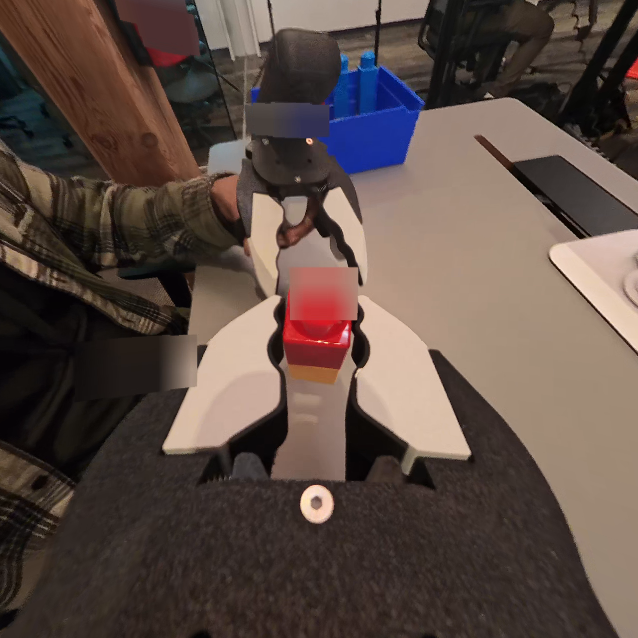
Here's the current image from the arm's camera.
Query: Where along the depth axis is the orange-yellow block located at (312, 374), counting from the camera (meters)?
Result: 0.160 m
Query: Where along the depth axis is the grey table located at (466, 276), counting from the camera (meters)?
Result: 0.376 m
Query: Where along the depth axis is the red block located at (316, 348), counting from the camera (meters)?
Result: 0.124 m
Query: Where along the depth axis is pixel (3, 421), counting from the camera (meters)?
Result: 0.234 m
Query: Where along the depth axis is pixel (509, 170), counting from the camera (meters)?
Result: 0.520 m
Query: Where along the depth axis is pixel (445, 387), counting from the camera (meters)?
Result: 0.079 m
